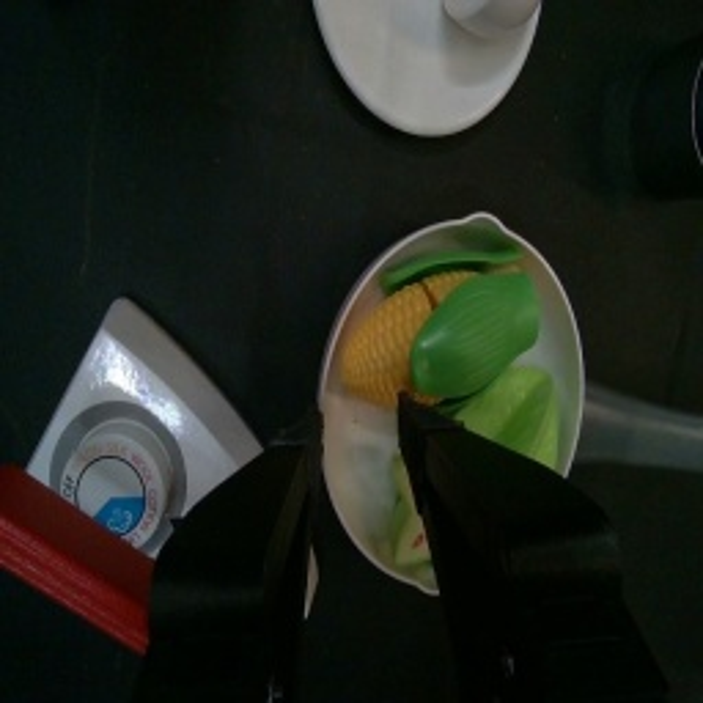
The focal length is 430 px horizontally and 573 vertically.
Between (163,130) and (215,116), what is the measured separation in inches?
0.96

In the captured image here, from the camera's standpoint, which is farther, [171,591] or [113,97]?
[113,97]

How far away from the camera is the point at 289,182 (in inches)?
8.38

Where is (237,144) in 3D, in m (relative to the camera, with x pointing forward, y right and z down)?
(0.206, -0.055, -0.076)

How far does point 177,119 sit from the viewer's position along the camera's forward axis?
0.20 meters

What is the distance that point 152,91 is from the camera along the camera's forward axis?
19.7 centimetres

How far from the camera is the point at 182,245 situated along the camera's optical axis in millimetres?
208

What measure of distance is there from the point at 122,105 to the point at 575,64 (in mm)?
231

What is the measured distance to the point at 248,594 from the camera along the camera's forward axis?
0.07 meters

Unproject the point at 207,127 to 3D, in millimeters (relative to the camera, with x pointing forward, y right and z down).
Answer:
(203, -69, -81)

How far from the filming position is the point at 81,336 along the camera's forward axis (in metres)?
0.20

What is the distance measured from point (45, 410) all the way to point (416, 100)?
215 millimetres

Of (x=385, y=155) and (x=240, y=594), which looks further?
(x=385, y=155)

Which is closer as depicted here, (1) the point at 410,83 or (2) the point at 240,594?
(2) the point at 240,594

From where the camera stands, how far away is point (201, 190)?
206 millimetres

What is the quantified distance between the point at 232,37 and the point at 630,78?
0.701 feet

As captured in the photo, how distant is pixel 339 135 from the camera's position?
214 millimetres

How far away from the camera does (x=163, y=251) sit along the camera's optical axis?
206 millimetres

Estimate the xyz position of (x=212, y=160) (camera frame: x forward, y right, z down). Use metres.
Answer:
(0.205, -0.067, -0.070)

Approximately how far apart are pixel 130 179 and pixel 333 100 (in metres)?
0.10

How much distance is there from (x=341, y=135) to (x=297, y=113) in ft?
0.07
